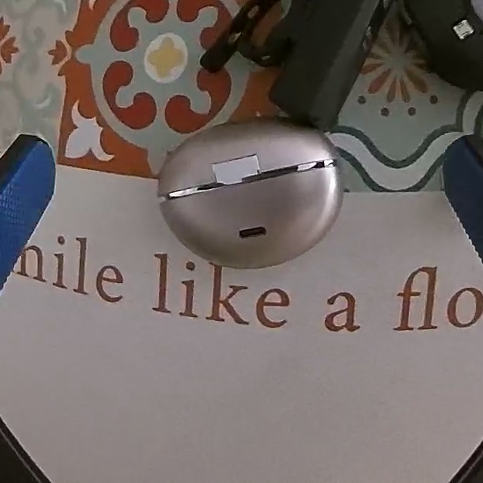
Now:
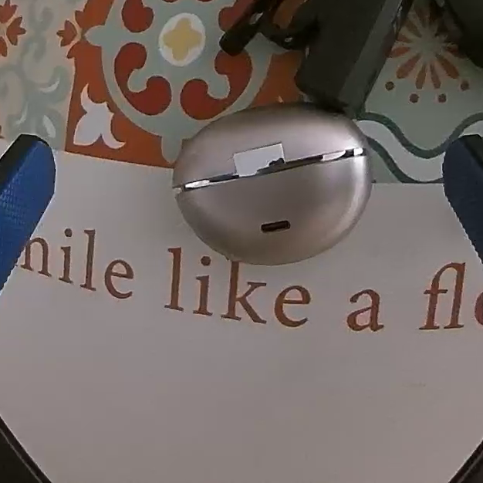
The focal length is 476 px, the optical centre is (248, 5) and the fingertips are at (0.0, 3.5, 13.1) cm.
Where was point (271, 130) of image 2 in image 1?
[249, 142]
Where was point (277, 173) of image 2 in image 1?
[256, 182]
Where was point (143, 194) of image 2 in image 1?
[130, 203]
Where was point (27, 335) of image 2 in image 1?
[23, 338]
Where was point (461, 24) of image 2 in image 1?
[427, 41]
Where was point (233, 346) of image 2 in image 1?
[217, 347]
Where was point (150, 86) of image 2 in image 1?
[136, 102]
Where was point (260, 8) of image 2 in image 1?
[238, 27]
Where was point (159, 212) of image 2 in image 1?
[145, 220]
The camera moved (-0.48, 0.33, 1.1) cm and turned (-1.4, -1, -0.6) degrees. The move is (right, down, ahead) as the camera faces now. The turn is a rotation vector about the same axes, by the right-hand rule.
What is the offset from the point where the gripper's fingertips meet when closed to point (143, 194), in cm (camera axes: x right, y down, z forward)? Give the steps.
Match in image 1: (130, 203)
Lens distortion: too large to triangulate
Estimated depth ≈ 16.7 cm
Right of the camera ≈ -4.0 cm
Down from the camera ≈ 7.2 cm
Offset = (right, down, depth) - fingertips = (-4.0, 7.2, 16.7) - (0.0, 3.5, 13.1) = (-4.0, 3.7, 3.6) cm
Between the fingers? no
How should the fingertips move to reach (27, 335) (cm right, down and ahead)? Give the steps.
Match in image 1: (23, 338)
Lens distortion: too large to triangulate
Estimated depth ≈ 15.4 cm
Right of the camera ≈ -9.7 cm
Down from the camera ≈ 14.4 cm
Offset = (right, down, depth) - fingertips = (-9.7, 14.4, 15.4) - (0.0, 3.5, 13.1) = (-9.7, 10.9, 2.3) cm
Between the fingers? no
